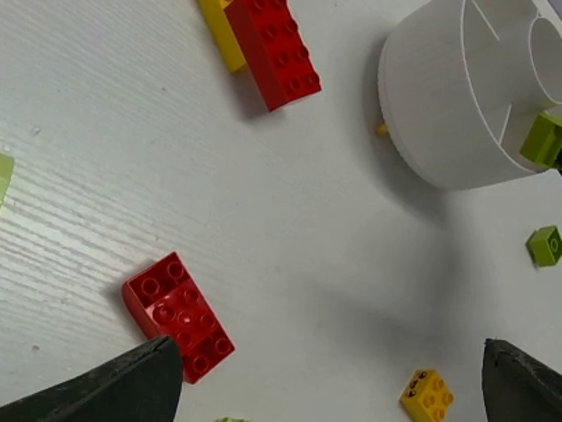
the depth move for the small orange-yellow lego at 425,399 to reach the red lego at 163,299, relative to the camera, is closer
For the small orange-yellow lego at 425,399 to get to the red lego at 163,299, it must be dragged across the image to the left.
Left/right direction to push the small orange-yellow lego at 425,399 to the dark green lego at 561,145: right.
